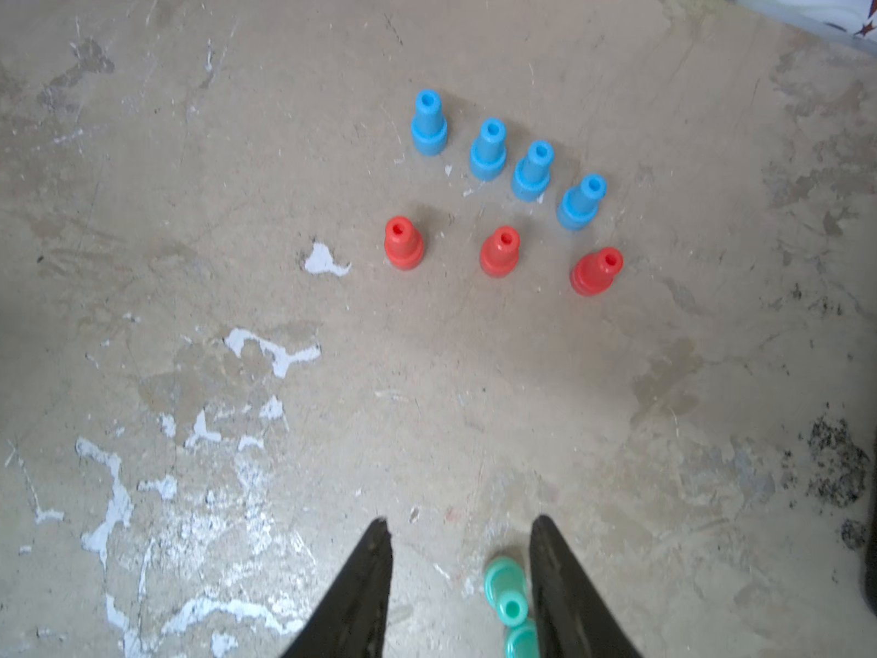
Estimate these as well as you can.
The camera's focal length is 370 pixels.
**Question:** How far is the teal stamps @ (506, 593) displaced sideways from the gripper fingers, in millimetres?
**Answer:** 25 mm to the right

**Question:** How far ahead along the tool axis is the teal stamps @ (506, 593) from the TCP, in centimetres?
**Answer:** 5.7 cm

